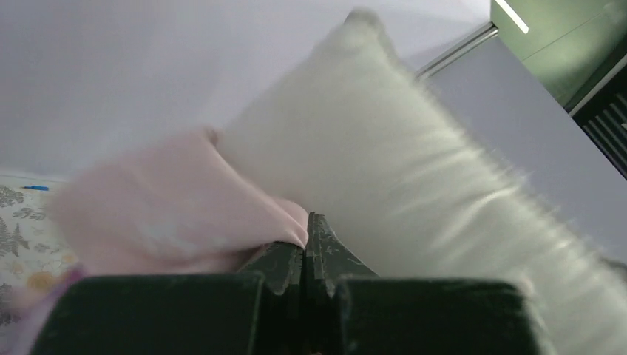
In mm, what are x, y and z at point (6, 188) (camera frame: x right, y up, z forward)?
(-542, -14, 552)

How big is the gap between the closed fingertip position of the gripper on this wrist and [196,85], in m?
0.511

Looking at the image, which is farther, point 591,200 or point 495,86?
point 495,86

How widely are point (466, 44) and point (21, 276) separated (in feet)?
3.449

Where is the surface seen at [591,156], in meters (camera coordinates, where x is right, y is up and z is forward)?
(0.594, 0.053, 0.675)

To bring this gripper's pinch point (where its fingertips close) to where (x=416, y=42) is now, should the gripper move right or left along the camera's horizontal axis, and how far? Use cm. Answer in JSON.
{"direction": "right", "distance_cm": 24.4}

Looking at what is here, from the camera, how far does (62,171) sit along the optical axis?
2.032 feet

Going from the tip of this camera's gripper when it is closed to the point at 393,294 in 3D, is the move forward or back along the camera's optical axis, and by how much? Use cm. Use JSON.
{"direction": "back", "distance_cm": 11.7}

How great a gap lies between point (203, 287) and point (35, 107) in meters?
0.612

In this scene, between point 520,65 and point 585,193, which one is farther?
point 520,65

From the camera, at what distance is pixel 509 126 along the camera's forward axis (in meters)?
0.757

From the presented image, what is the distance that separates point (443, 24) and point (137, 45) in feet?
2.110

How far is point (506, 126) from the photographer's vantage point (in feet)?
2.493

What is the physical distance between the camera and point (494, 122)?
2.537 feet

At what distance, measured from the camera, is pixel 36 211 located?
572mm

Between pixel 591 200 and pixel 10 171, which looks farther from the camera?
pixel 591 200

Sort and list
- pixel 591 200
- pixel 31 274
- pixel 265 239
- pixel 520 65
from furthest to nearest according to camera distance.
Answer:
pixel 520 65, pixel 591 200, pixel 31 274, pixel 265 239

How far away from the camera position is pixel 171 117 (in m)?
0.615

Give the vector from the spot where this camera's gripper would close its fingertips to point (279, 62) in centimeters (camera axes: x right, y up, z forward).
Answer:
(-6.6, 24.9, 46.7)

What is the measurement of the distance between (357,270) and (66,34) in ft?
1.656

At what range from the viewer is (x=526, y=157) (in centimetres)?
72.8

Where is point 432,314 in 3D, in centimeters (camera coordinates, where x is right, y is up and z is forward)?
(1.1, -1.3, 3.1)

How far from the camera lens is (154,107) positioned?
0.573 meters

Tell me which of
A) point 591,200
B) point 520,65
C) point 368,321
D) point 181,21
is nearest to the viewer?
point 368,321

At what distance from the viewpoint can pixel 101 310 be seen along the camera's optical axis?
0.102 feet

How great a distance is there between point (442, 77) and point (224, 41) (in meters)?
0.591

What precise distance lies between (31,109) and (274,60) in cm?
39.3
